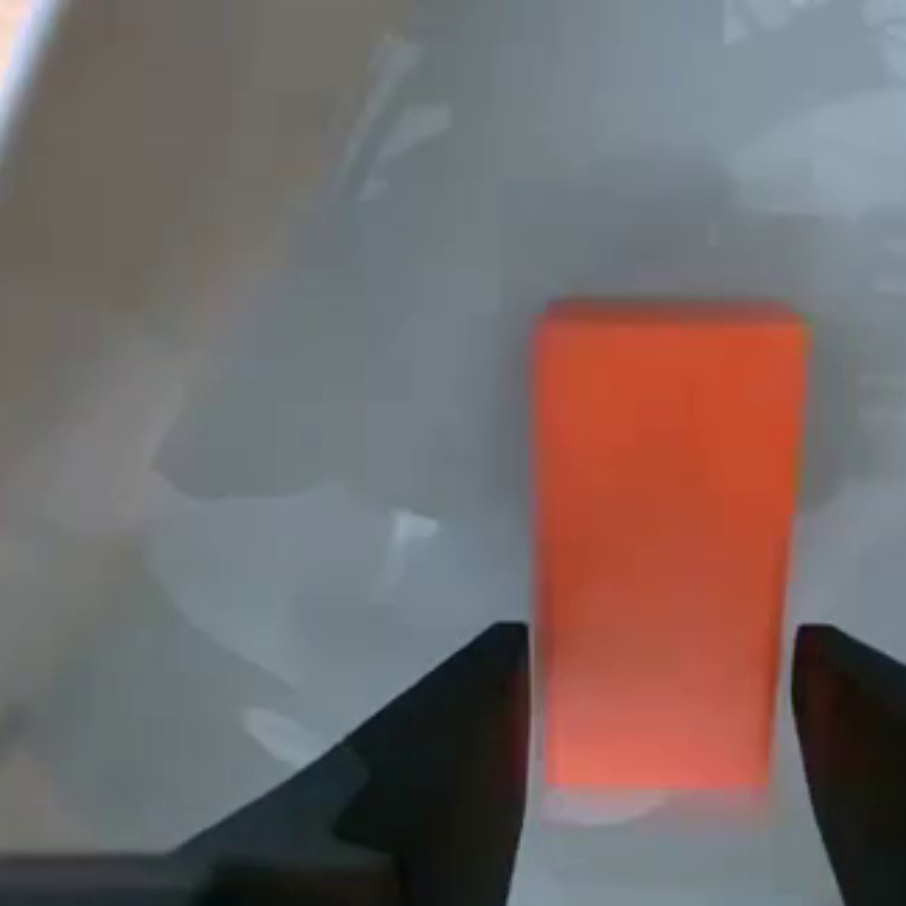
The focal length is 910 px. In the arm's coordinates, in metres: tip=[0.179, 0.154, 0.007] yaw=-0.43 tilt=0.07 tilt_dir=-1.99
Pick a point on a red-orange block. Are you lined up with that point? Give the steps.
Red-orange block: pixel (669, 532)
Spot straight below the gripper: (674, 651)
Offset right in the image ~ -0.001 m
Offset up in the image ~ 0.019 m
Image right, in the arm's axes = (cos(yaw), sin(yaw)) = (cos(-0.43), sin(-0.43)) = (0.909, -0.417)
Image up, in the arm's axes = (-sin(yaw), cos(yaw)) = (0.417, 0.909)
Move = offset right * image right + offset up * image up = -0.001 * (0.909, -0.417) + 0.019 * (0.417, 0.909) = (0.007, 0.018) m
Goal = tip + move = (0.179, 0.154) + (0.007, 0.018) = (0.186, 0.172) m
Length of the move = sqrt(0.007**2 + 0.018**2) = 0.019 m
Lined up (within 0.02 m)? 0.019 < 0.02, so yes
